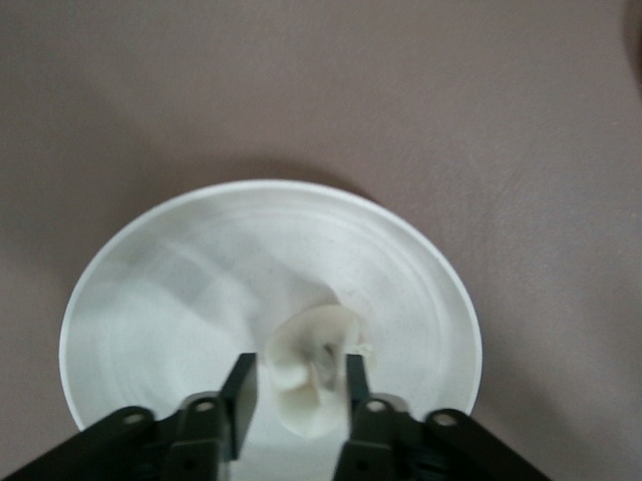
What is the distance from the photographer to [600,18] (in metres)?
0.161

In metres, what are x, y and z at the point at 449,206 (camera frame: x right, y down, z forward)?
(0.060, -0.018, 0.185)

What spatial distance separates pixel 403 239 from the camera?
0.171 metres

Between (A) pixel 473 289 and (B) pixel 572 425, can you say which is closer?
(A) pixel 473 289

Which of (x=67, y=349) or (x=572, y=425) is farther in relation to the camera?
(x=572, y=425)

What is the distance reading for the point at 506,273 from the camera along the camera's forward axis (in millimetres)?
199

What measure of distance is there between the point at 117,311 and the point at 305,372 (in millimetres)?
92

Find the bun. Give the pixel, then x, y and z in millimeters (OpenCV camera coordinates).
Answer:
[313,346], at (-5, 46, 176)

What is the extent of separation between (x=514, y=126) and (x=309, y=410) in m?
0.157

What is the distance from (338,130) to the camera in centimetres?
17.1

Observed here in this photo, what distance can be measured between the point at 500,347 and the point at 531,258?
2.10 inches

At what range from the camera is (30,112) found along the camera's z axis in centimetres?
16.3

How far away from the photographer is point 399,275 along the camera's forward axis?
183mm

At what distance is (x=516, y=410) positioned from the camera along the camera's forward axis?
0.228 meters

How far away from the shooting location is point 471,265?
0.644 feet

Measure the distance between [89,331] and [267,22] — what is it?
15.6 centimetres

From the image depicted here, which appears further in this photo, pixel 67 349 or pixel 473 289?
pixel 473 289

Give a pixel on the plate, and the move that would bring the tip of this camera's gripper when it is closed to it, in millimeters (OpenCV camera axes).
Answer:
[172, 301], offset (-63, -35, 23)

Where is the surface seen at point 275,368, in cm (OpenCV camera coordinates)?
(-2.2, 5.5, 17.3)
